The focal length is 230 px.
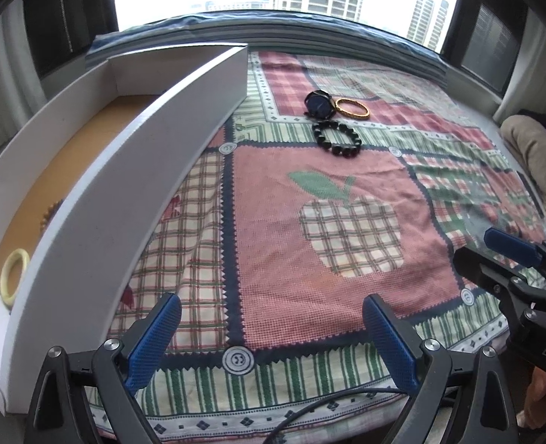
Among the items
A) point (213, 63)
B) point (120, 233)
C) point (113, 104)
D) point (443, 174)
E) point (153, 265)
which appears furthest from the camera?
point (113, 104)

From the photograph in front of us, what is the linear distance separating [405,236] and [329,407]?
0.181 metres

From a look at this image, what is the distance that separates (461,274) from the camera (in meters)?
0.102

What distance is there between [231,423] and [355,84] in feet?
1.890

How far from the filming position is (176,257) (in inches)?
7.40

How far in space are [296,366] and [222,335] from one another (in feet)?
0.195

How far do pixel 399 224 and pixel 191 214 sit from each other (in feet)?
0.715

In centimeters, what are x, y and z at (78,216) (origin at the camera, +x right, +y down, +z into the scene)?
(-12.0, -0.5, 10.5)

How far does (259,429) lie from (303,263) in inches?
5.65

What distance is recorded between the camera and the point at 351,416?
0.123m

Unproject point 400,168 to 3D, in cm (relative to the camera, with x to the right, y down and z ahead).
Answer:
(17.4, -7.4, 27.8)

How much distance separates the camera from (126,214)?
0.515ft

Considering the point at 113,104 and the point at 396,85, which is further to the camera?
the point at 396,85

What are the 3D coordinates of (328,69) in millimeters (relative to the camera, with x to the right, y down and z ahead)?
(131, -363, 451)

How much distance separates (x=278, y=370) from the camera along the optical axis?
14.2 cm

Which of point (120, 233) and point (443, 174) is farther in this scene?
point (443, 174)

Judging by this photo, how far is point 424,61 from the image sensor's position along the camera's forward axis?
51.2cm

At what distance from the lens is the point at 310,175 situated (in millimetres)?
257

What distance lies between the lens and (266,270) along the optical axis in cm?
19.0

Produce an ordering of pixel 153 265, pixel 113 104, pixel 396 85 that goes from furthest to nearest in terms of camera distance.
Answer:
pixel 396 85
pixel 113 104
pixel 153 265

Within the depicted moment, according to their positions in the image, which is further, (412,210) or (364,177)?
(364,177)

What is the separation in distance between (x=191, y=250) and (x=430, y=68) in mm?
895

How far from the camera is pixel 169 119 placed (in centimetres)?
17.7
